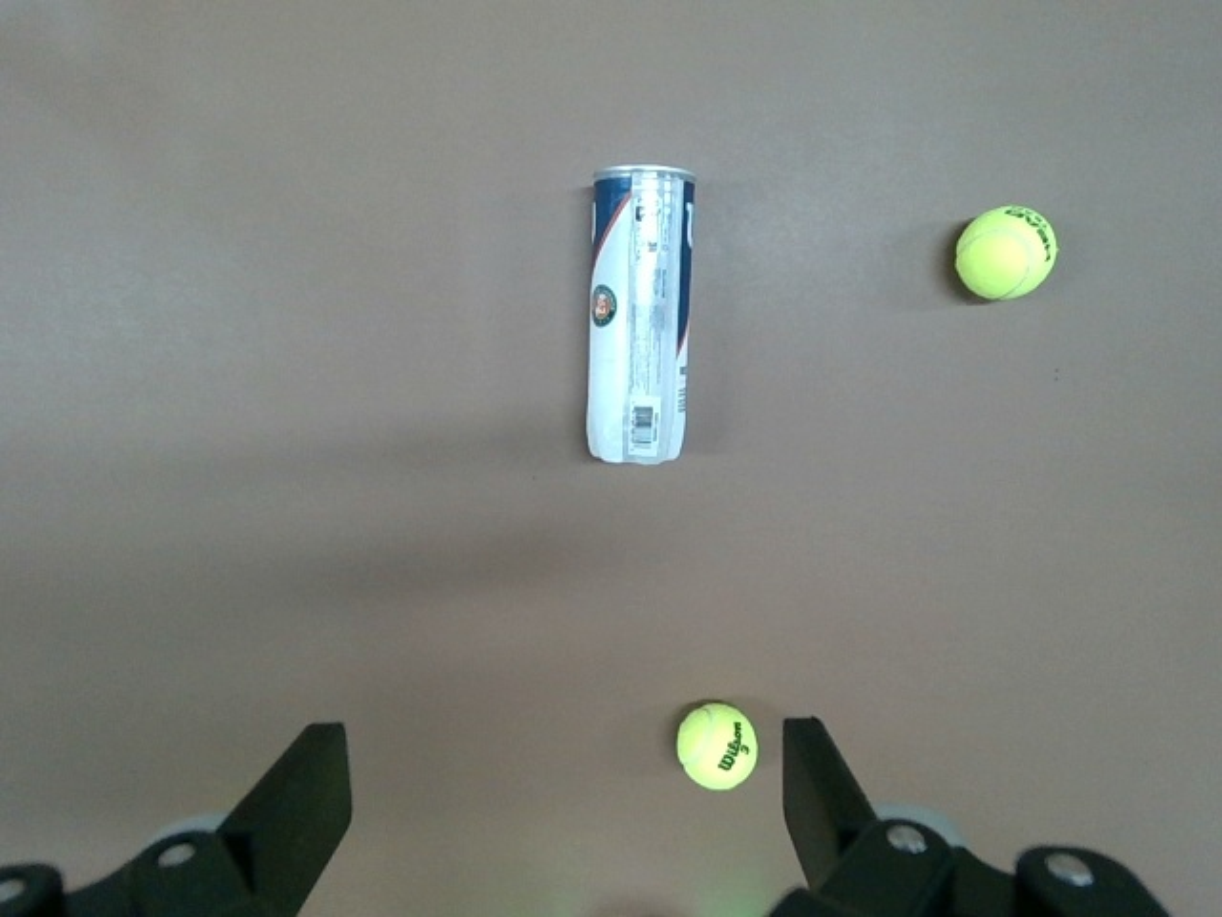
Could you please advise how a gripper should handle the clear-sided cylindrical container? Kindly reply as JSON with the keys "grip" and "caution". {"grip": "close the fingers gently across its narrow sides, near the middle", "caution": "avoid squeezing hard, as the sides may dent, and keep it from rolling"}
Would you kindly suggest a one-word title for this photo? Tennis
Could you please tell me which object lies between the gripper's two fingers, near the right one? A tennis ball
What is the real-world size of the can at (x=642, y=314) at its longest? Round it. 0.21 m
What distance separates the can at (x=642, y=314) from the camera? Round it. 0.53 m
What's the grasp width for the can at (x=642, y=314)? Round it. 0.07 m
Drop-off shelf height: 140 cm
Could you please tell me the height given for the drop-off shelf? The drop-off shelf height is given as 140 cm.
